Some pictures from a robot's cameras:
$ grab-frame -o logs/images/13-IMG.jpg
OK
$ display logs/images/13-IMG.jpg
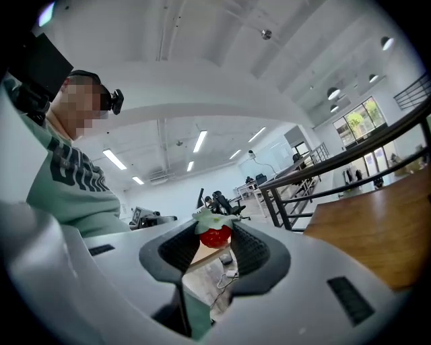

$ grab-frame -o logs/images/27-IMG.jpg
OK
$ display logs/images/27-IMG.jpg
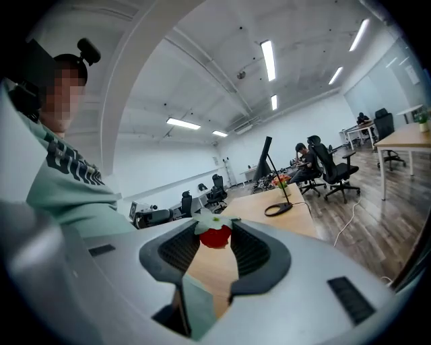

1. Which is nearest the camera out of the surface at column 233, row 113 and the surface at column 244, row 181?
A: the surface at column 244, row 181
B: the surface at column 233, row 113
B
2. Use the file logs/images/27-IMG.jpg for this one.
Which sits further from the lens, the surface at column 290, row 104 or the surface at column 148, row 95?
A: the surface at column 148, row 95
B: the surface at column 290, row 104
B
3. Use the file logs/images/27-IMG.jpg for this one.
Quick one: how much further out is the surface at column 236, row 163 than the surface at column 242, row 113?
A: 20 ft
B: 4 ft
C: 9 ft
B
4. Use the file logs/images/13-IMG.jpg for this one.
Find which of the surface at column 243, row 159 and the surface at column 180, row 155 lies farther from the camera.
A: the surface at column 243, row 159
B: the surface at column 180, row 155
A
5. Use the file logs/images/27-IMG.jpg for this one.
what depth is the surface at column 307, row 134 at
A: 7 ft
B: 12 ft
B
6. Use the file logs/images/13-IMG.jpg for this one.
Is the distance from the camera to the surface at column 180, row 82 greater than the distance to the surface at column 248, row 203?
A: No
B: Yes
A
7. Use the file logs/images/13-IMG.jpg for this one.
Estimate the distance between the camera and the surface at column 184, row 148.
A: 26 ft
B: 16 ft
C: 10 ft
B
